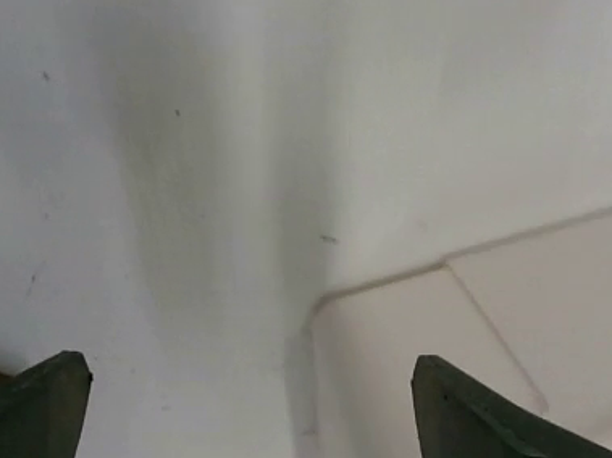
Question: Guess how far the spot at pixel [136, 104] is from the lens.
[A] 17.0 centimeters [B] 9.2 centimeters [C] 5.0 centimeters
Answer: A

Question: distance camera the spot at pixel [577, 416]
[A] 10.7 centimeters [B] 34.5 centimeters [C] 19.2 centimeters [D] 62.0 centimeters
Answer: C

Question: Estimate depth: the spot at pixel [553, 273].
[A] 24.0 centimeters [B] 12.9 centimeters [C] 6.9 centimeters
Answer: A

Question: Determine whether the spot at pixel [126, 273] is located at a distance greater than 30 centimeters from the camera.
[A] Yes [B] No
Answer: B

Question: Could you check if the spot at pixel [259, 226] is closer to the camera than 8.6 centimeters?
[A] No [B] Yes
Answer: A

